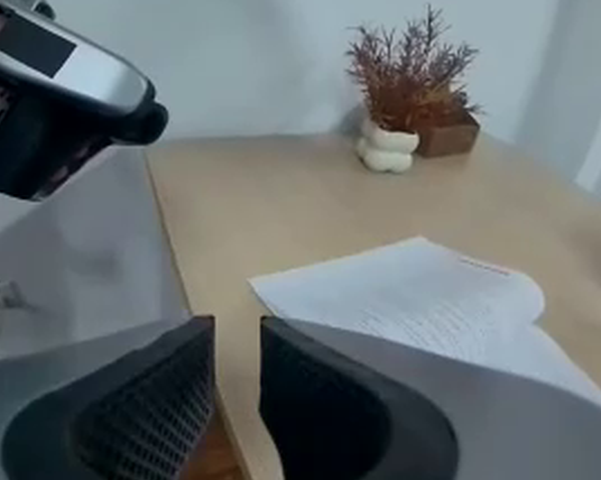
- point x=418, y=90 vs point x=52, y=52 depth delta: 40 cm
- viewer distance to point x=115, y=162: 54 cm
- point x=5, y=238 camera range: 52 cm
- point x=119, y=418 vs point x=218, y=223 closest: Point x=119, y=418
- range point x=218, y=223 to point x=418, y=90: 37 cm
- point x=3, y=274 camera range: 57 cm
